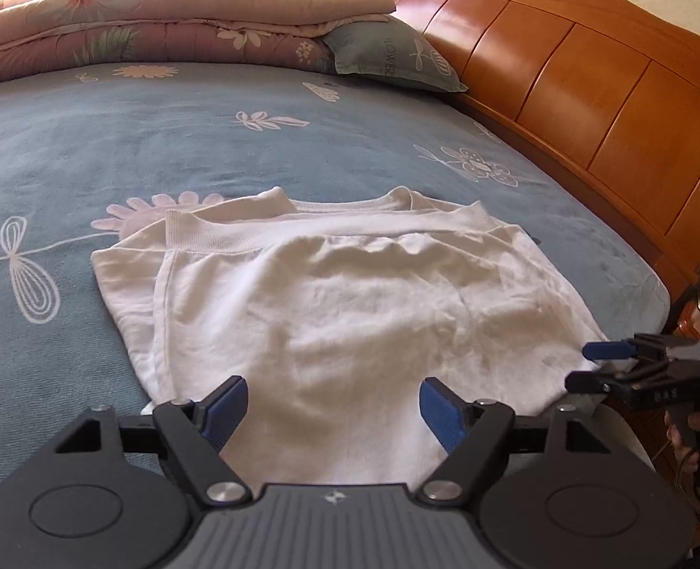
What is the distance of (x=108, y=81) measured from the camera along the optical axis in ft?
1.70

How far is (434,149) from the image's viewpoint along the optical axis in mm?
641

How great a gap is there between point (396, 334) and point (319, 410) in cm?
7.8

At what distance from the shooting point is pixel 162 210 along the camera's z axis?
29.1 centimetres

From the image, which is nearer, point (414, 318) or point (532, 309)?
point (414, 318)

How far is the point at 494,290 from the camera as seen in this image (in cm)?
32.0

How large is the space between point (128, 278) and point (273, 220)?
5.30 inches

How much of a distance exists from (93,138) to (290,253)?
0.33 meters

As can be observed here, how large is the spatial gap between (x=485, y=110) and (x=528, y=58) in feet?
0.73

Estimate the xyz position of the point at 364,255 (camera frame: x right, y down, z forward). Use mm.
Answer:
(11, -23, 283)

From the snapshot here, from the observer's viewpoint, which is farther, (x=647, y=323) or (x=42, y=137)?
(x=647, y=323)

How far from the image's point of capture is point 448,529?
0.05 m

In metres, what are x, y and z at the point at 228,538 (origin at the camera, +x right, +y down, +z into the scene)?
(-0.019, 0.040, 0.046)

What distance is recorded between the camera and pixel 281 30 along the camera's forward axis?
0.83 metres

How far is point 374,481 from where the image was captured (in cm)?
17.4

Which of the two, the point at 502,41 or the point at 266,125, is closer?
the point at 266,125

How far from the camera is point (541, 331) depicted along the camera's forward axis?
30.9 centimetres

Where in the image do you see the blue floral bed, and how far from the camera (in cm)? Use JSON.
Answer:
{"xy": [91, 161], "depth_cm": 31.7}
